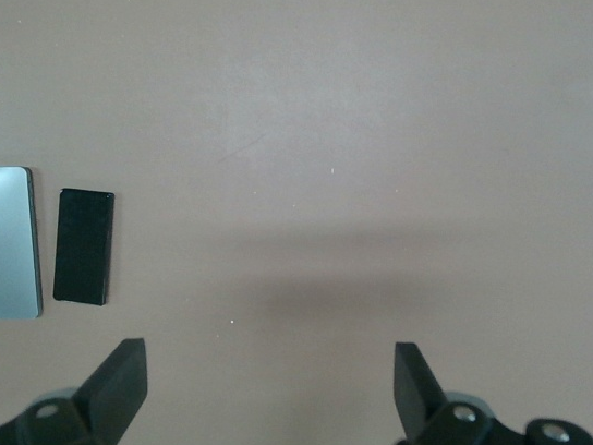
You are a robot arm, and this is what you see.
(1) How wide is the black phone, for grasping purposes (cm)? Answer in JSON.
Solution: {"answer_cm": 7.3}
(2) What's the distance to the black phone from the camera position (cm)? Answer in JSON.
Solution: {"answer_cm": 56.7}
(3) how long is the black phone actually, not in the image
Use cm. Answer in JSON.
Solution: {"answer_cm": 15.3}
